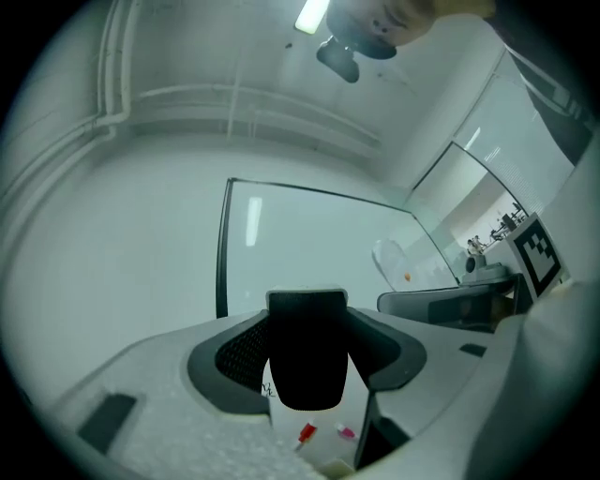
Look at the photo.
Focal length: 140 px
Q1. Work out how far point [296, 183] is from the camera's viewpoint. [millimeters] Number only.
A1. 1218

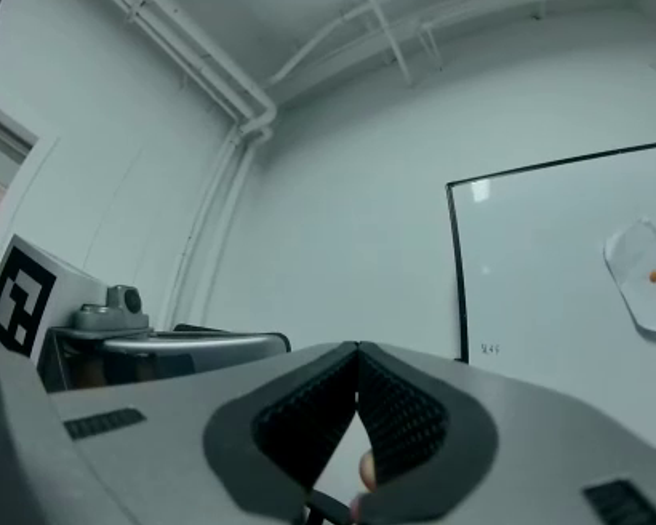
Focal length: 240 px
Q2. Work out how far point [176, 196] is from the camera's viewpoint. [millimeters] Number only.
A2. 1532

